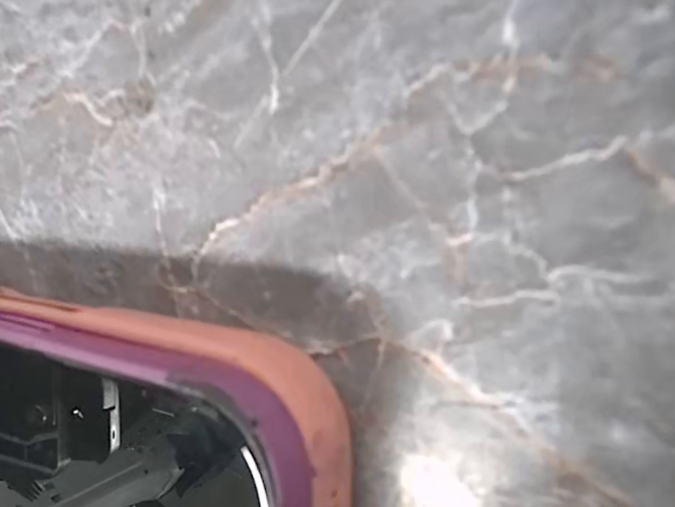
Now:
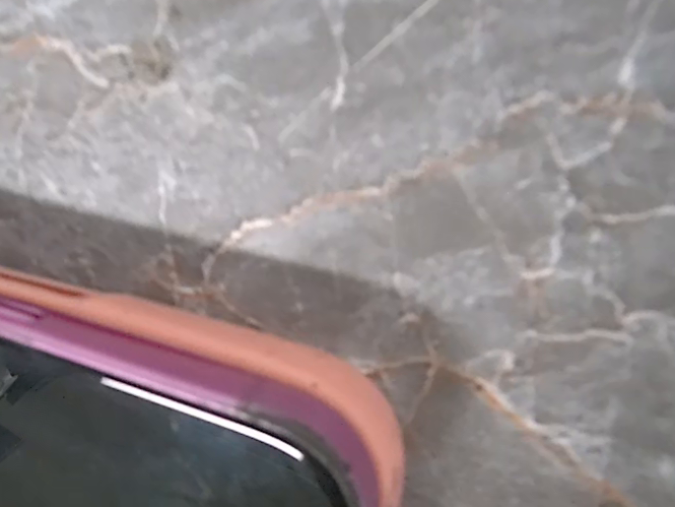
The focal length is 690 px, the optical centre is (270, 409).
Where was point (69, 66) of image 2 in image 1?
[86, 113]
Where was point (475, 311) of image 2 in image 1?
[411, 283]
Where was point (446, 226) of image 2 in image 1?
[374, 204]
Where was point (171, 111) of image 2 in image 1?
[156, 136]
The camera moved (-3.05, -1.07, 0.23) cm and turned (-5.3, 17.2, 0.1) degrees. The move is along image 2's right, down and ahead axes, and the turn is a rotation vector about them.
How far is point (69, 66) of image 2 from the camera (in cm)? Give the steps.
Match in image 1: (86, 113)
Lens distortion: small, but non-square pixels can throw off triangulation
Depth ≈ 8.0 cm
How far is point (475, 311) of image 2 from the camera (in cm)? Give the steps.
Match in image 1: (411, 283)
Lens distortion: small, but non-square pixels can throw off triangulation
Depth ≈ 7.7 cm
